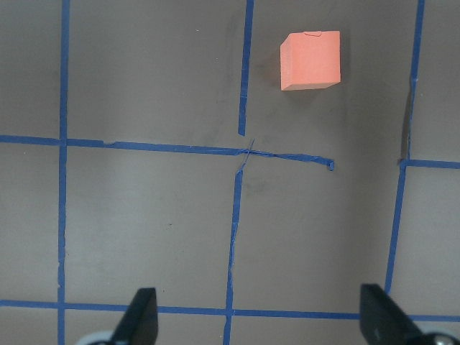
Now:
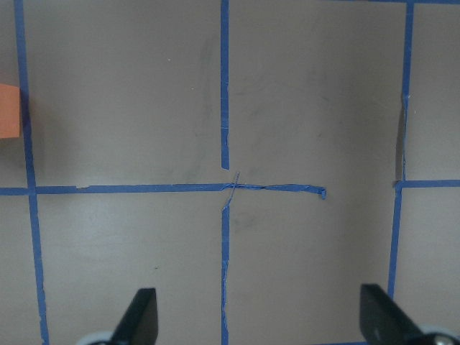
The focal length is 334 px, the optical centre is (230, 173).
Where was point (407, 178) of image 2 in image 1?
[411, 157]
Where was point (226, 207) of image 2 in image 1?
[240, 171]
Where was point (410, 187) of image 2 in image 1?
[414, 166]
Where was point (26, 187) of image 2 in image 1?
[58, 138]
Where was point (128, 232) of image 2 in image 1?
[147, 188]
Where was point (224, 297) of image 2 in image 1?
[232, 258]
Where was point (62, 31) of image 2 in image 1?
out of view
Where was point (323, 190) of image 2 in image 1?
[331, 162]
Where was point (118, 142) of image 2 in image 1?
[145, 103]
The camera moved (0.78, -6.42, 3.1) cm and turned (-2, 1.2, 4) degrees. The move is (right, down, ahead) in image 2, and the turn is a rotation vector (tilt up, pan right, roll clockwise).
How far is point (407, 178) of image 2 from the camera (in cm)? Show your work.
In image 1: (411, 157)
Lens distortion: small
With the camera's turn undone = (411, 157) rotated by (2, -1.2, -4) degrees = (401, 133)
Parallax in y = 133 - 178 = -45 px
Pixels from centre = 133 - 173 = -40 px
Depth = (focal length * move down - pixels from centre * move ahead) / parallax = (334 * (-6.42) - (-40) * 3.1) / (-45) = (-2144.28 - (-124)) / (-45) = -2020.28 / (-45) = 44.9 cm
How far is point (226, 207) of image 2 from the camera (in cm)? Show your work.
In image 1: (240, 171)
Lens distortion: small
With the camera's turn undone = (240, 171) rotated by (2, -1.2, -4) degrees = (232, 159)
Parallax in y = 159 - 207 = -48 px
Pixels from centre = 159 - 173 = -14 px
Depth = (focal length * move down - pixels from centre * move ahead) / parallax = (334 * (-6.42) - (-14) * 3.1) / (-48) = (-2144.28 - (-43.4)) / (-48) = -2100.88 / (-48) = 43.8 cm
